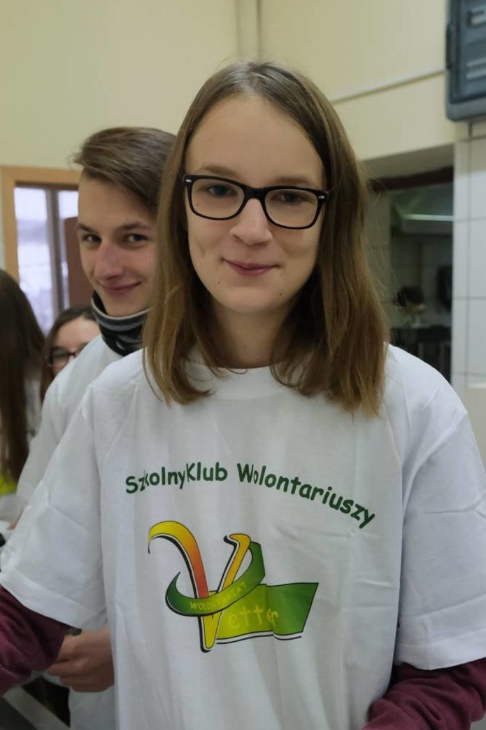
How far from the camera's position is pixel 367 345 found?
88 cm

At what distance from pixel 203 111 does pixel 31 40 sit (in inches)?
86.7

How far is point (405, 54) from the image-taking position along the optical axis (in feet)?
9.30

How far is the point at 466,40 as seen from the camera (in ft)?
8.20

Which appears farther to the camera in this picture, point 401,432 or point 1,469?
point 1,469

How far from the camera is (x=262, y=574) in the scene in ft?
2.93

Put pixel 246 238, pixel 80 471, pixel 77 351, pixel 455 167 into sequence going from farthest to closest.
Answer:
pixel 455 167 > pixel 77 351 > pixel 80 471 > pixel 246 238

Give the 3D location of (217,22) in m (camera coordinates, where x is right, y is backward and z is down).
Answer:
(-0.09, -3.35, -1.27)

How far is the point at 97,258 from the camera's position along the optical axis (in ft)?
4.18

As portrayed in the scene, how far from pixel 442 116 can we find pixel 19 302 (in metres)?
1.40

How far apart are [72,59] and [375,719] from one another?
262 cm

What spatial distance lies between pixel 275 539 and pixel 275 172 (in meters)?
0.37

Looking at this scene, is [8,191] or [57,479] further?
[8,191]

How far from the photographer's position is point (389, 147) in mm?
2876

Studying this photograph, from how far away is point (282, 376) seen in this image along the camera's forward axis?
0.91m

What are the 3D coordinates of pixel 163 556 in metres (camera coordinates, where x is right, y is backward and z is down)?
(-0.09, -0.93, 0.21)

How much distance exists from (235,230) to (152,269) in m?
0.44

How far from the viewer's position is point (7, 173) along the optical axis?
2.82 metres

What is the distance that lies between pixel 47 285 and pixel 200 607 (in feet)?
7.73

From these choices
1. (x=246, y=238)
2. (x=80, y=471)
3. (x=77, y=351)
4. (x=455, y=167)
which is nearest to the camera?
(x=246, y=238)

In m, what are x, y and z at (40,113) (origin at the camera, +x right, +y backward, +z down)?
(-0.66, -2.88, -0.81)

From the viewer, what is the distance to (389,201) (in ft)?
10.4

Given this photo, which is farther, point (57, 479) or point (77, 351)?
point (77, 351)
